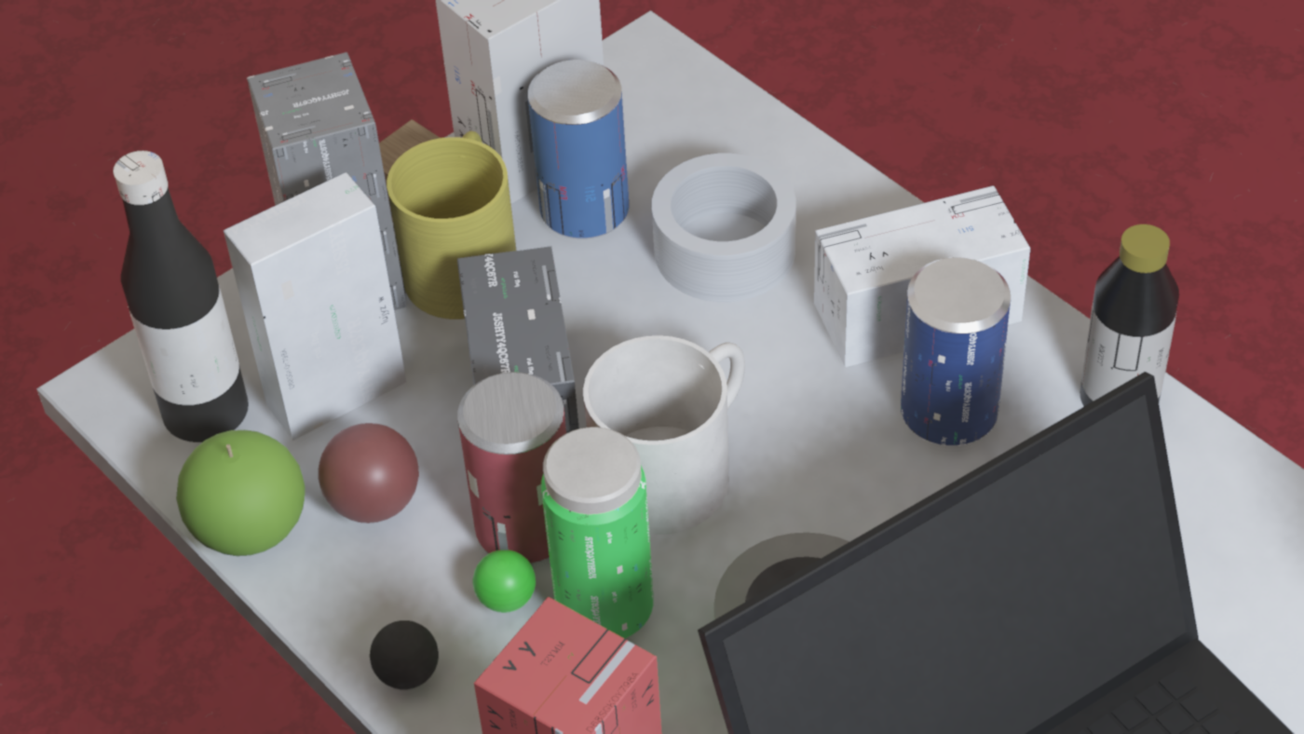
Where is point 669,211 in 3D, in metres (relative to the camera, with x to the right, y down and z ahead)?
(0.012, -0.110, 1.688)

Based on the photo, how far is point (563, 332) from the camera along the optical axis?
1568 mm

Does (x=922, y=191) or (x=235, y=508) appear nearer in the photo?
(x=235, y=508)

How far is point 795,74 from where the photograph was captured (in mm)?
3129

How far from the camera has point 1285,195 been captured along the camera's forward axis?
294.8cm

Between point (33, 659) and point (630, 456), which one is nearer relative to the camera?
point (630, 456)

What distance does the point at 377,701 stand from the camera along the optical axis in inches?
58.40

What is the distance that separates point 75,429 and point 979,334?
0.622 m

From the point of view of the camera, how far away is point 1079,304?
9.324 ft

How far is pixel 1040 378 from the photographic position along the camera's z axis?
1.636m

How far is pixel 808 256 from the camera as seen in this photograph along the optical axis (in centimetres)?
172.0

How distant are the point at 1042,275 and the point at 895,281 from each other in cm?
131.4

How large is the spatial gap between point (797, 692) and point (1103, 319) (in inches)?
14.62

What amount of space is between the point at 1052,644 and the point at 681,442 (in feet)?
0.857

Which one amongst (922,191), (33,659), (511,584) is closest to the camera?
(511,584)

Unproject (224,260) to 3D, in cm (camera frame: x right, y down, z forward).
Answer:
(-52.7, -13.2, 294.5)

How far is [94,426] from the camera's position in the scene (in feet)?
5.383

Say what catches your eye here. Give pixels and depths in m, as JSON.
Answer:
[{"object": "box", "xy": [318, 305], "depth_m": 1.553}]
